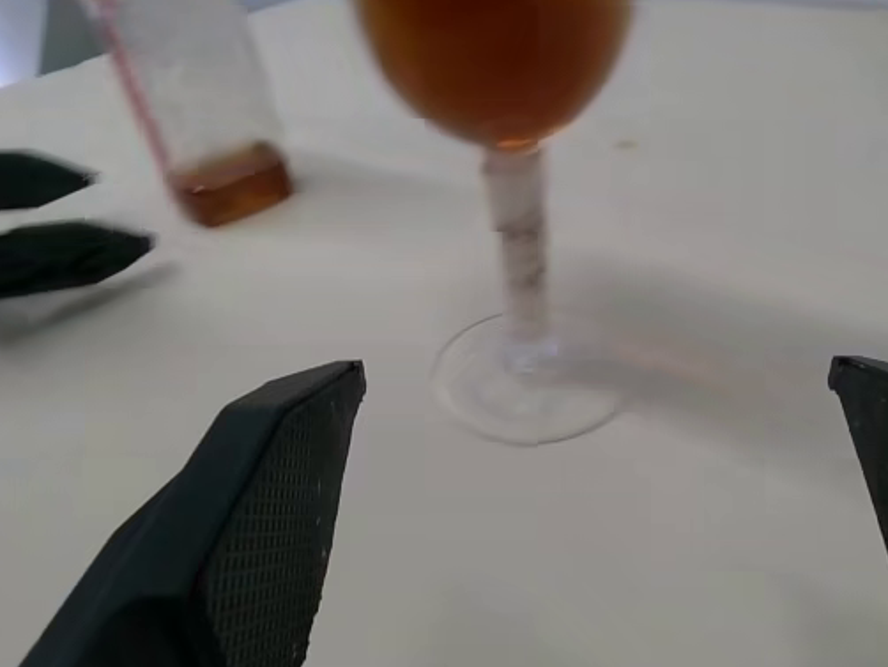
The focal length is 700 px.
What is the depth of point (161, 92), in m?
0.309
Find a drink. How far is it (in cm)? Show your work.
Position in the image: (540, 43)
Opposite edges: (365, 31), (625, 31)
Size in pixels = 625 - 365 = 260 px
Actual size ~ 6.3 cm
Distance = focal length * actual size / size in pixels = 700 * 6.3 / 260 = 17.0 cm
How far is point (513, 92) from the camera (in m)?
0.163
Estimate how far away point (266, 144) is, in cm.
34.6
